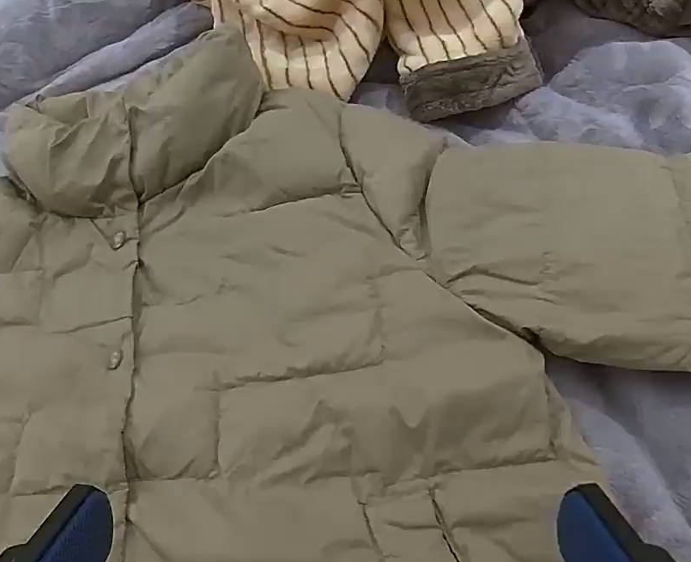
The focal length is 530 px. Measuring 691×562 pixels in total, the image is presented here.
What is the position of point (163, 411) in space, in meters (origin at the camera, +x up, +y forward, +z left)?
(-0.072, 0.279, 0.103)

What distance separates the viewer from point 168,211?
35.0 centimetres

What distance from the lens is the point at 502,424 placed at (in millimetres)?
249

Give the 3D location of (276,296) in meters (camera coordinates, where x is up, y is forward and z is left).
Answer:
(-0.008, 0.301, 0.039)

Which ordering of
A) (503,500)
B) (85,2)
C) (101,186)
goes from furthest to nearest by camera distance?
(85,2) > (101,186) > (503,500)

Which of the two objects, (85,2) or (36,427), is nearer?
(36,427)

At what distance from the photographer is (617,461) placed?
257mm

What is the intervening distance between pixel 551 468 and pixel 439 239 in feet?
0.46

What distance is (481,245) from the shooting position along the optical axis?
0.29 m

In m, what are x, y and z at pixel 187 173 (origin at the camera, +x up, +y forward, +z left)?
(0.077, 0.355, 0.110)

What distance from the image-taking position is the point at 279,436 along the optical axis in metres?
0.26

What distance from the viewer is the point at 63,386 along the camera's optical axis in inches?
11.36

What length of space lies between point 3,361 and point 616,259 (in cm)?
38.6

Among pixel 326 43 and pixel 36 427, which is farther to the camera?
pixel 326 43

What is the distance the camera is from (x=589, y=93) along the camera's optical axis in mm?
381

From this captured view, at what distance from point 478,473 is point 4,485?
28.5 centimetres

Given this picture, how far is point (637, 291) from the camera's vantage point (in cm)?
25.7

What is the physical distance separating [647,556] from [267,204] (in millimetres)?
294

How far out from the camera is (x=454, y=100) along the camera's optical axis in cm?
36.9

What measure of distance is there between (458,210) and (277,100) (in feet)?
0.56

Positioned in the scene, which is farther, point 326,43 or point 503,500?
point 326,43

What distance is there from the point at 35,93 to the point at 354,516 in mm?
583

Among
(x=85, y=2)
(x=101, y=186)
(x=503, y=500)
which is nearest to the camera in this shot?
(x=503, y=500)
